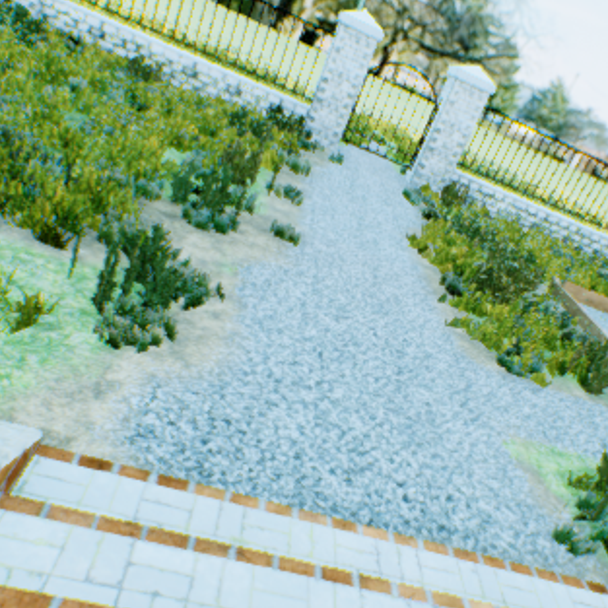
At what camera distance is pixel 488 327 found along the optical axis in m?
6.17

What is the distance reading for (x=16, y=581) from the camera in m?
1.87

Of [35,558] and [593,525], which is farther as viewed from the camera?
[593,525]

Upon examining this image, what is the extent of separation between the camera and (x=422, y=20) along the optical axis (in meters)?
62.7

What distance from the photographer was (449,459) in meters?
3.93

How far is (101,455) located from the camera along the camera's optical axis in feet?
9.92

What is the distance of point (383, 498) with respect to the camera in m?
3.40

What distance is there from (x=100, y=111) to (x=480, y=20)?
6276 centimetres

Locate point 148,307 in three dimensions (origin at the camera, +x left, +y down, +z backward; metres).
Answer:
(0.97, 0.05, -4.15)

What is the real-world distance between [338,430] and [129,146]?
4793mm

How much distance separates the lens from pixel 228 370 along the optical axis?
159 inches

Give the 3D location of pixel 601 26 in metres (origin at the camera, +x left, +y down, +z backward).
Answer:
(-29.01, -26.65, -59.49)

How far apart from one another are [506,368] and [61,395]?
4.05 m

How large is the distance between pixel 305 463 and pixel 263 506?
2.42 ft

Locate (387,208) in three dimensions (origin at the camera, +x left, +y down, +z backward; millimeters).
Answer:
(-1380, -1470, -9922)

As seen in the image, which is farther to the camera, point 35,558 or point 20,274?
point 20,274

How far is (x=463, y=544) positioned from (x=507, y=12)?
2670 inches

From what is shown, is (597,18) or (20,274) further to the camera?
(597,18)

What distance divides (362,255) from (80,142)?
10.3 feet

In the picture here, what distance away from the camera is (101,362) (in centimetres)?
369

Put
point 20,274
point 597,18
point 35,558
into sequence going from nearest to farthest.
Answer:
1. point 35,558
2. point 20,274
3. point 597,18

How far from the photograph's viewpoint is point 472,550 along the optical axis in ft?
10.7

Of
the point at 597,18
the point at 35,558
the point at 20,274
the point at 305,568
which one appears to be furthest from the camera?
the point at 597,18
